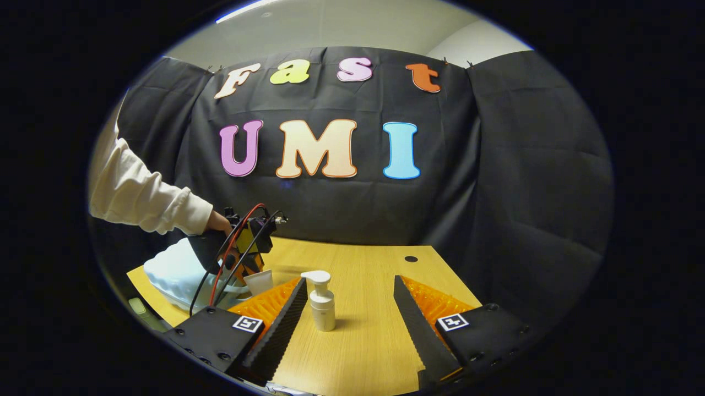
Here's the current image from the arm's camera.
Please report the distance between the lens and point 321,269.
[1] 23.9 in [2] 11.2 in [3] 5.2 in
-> 1
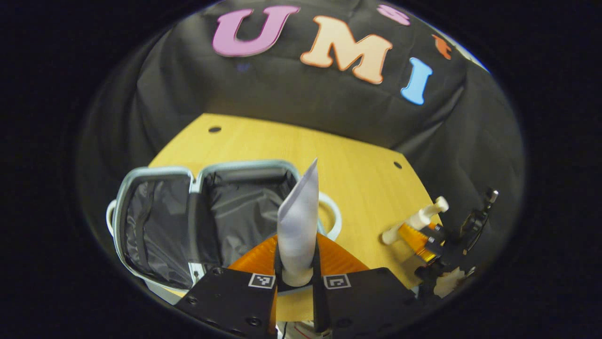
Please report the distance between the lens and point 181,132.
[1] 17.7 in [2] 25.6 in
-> 1
